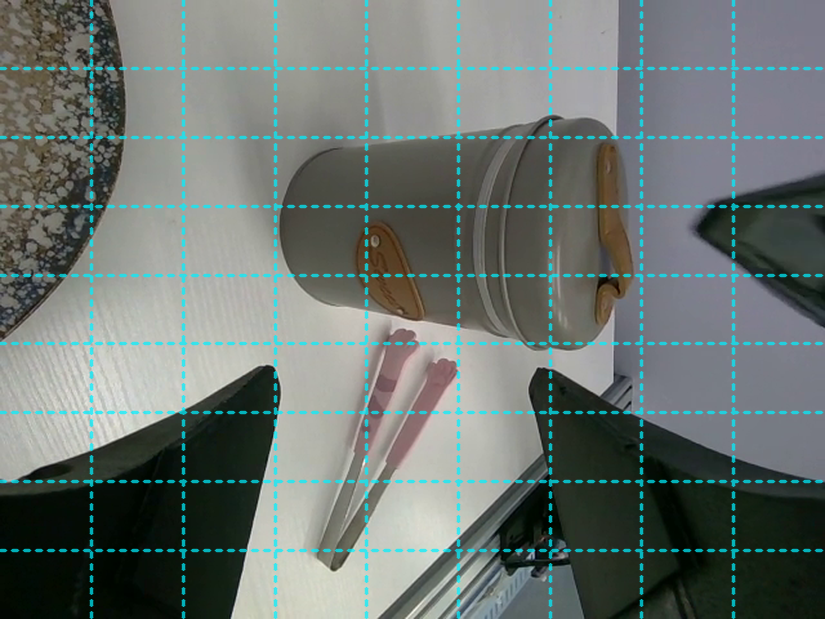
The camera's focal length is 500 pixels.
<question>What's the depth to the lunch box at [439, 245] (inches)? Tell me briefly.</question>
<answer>Somewhere near 8.9 inches.</answer>
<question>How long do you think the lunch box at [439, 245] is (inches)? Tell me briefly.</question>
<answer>I'd put the lunch box at [439, 245] at 7.5 inches.</answer>
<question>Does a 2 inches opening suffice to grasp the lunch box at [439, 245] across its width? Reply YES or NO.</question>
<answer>NO</answer>
